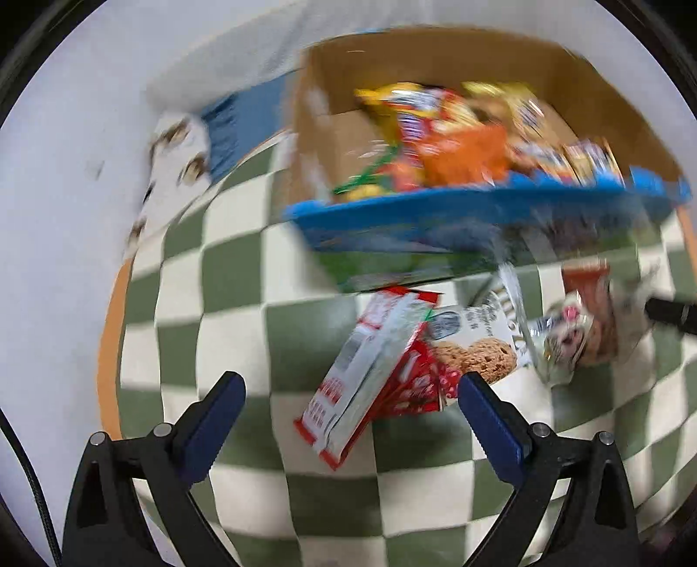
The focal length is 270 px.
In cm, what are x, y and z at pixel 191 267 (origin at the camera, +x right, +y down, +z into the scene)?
(-16.9, -2.9, 25.1)

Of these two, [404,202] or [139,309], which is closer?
[404,202]

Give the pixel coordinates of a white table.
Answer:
(57,217)

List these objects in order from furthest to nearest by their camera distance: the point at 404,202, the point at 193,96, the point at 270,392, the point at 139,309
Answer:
the point at 193,96 → the point at 139,309 → the point at 270,392 → the point at 404,202

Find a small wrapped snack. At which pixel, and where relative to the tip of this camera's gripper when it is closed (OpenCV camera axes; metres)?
(562, 344), offset (0.164, 0.003, 0.024)

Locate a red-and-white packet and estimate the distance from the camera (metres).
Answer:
[370, 374], 0.172 metres

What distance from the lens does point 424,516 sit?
0.529 ft

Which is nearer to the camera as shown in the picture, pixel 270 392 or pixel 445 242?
pixel 445 242

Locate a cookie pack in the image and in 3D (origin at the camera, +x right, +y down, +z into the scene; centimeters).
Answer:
[479, 344], at (9.1, 3.5, 16.9)

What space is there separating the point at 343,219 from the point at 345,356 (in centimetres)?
11.0

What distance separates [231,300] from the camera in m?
0.228

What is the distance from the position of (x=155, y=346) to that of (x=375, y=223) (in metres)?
0.278

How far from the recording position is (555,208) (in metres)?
0.107

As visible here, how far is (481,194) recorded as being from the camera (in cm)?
10.0

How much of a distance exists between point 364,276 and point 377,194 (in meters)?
0.062

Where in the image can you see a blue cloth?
(244, 127)

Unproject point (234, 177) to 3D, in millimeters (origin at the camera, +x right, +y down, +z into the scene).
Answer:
(-142, -145, 289)

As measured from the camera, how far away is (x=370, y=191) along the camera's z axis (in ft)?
0.620

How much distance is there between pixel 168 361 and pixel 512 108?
0.449 metres

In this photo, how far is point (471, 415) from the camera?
0.294ft

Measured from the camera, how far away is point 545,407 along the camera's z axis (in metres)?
0.159

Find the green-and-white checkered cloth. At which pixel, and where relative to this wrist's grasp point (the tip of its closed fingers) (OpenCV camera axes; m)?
(217, 305), offset (-0.123, -0.024, 0.101)

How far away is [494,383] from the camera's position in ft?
0.572
